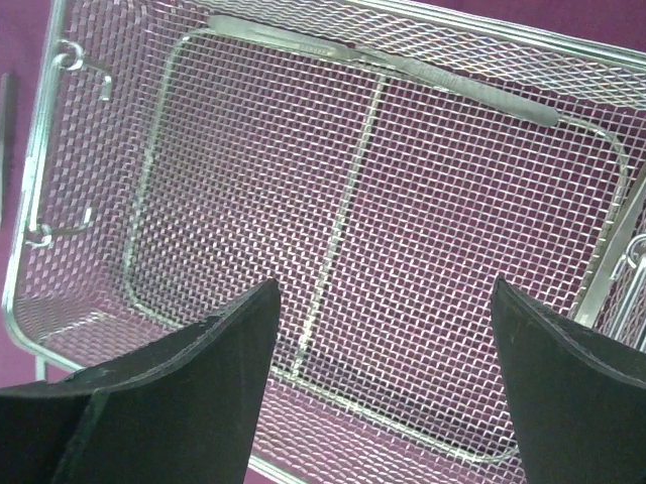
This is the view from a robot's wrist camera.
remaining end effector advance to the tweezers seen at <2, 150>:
202 millimeters
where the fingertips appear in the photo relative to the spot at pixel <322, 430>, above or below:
above
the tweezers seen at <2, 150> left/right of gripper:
left
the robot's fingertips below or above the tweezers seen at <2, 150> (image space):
below
